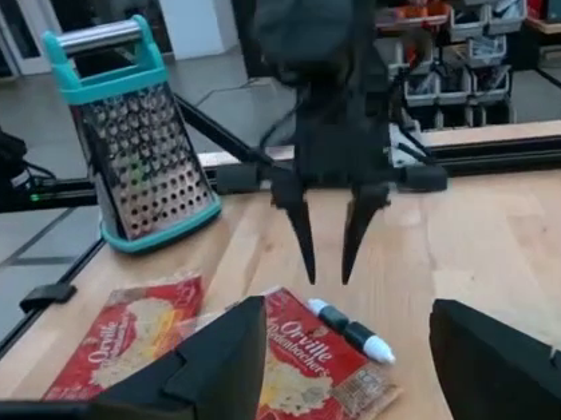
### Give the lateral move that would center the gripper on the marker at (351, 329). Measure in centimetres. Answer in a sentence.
The lateral offset of the marker at (351, 329) from the gripper fingertips is 2.8 centimetres to the right.

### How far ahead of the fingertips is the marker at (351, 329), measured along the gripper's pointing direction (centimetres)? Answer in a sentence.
For the fingertips to be even with the marker at (351, 329), the arm must advance 21.8 centimetres.

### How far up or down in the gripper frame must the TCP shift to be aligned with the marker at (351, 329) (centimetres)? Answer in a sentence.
To line the gripper up with the marker at (351, 329) in its own frame, it must move 14.1 centimetres down.

